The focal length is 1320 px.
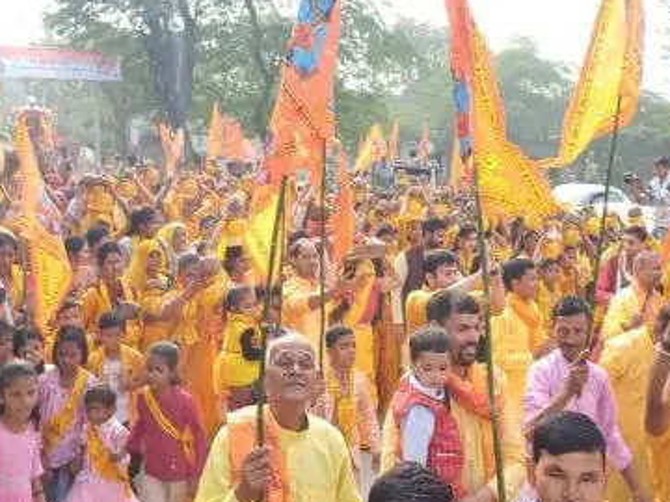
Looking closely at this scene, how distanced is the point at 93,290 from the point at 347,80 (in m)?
29.8

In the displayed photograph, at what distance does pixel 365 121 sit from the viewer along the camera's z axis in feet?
121

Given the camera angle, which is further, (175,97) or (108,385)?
(175,97)

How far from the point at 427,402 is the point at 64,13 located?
109ft

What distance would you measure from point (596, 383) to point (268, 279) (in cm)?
147

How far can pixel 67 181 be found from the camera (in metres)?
17.1

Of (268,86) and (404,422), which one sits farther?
(268,86)

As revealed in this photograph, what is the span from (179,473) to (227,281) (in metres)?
2.10

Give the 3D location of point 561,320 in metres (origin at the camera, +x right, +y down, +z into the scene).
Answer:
(0.92, 0.28, 5.34)

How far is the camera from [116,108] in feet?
141

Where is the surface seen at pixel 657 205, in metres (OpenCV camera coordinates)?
(3.66, -0.52, 14.79)

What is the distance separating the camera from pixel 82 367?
6664 millimetres

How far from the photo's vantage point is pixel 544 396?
5125mm

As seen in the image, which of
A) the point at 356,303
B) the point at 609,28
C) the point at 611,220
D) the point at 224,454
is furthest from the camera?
the point at 611,220

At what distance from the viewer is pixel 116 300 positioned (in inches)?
322

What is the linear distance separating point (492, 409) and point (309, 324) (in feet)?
10.6

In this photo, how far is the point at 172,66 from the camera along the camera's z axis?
35769 millimetres

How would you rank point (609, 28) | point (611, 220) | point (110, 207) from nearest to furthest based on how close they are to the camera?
point (609, 28) < point (110, 207) < point (611, 220)

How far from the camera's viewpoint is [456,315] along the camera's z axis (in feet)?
17.7

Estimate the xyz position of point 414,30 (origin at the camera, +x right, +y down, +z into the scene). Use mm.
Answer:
(3938, -10998, 65745)

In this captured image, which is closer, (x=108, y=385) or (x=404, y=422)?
(x=404, y=422)

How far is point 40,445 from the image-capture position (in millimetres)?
6120

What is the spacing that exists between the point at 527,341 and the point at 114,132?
47.2 meters
